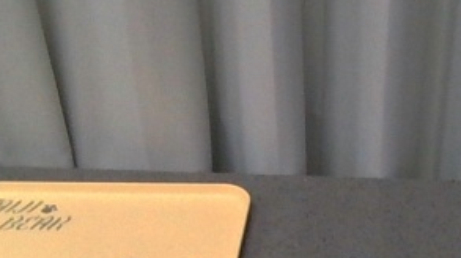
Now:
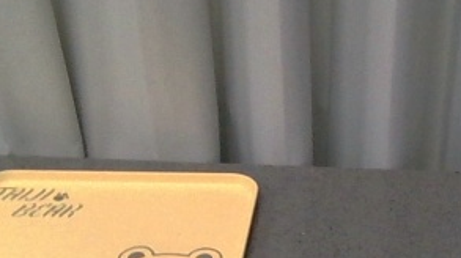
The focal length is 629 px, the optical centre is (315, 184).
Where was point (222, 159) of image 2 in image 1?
[214, 169]
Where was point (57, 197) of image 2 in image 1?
[45, 209]
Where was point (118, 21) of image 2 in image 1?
[107, 29]
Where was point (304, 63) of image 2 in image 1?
[296, 71]
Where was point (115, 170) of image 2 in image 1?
[105, 181]
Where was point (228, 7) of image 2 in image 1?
[219, 14]
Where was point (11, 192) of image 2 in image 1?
out of view
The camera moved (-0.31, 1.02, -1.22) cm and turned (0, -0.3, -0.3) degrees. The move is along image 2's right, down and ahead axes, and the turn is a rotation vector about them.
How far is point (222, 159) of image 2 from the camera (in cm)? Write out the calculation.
Same point in image 1: (214, 169)
Lens distortion: small
With the camera's turn undone = (214, 169) rotated by (0, 0.3, 0.3) degrees = (217, 168)
Disparity in y = 168 - 159 = 9 px, too small to triangulate
Depth ≈ 75.8 cm
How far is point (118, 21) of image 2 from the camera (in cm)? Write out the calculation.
Same point in image 1: (107, 29)
Lens distortion: small
With the camera's turn undone = (107, 29) rotated by (0, 0.3, 0.3) degrees = (111, 28)
Disparity in x = 111 - 118 = -7 px, too small to triangulate
Depth ≈ 64.9 cm
